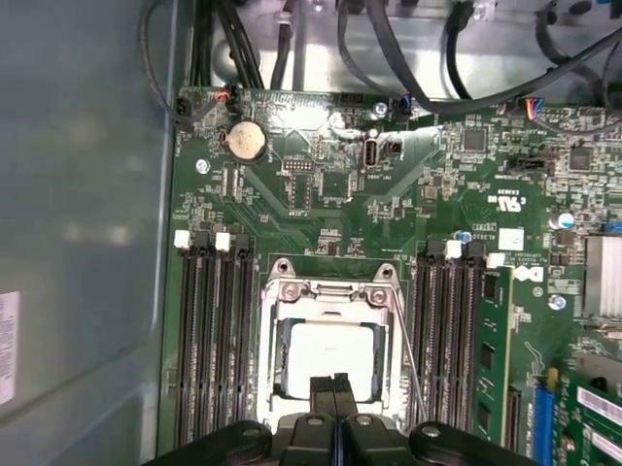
Let me know the depth of the motherboard at (321, 194).
20.8 centimeters
How far off is the cpu cover at (330, 311) from whoever took this picture?
20.0 centimeters
Compute the norm of the vector from the motherboard at (321, 194) to the spot at pixel (567, 290).
14.3 centimeters
Could you check which is nearer to the camera, the spot at pixel (350, 393) or the spot at pixel (17, 293)?
The spot at pixel (17, 293)
How far does the camera sit from the spot at pixel (216, 67)?
22.6 centimeters
I'd like the distance from the camera to the spot at pixel (370, 337).
19.8 centimeters
how far away is the spot at pixel (567, 290) from the camera in this shot
20.6 centimeters
Tell me the distance from the viewpoint to the spot at pixel (435, 282).
20.3 centimeters
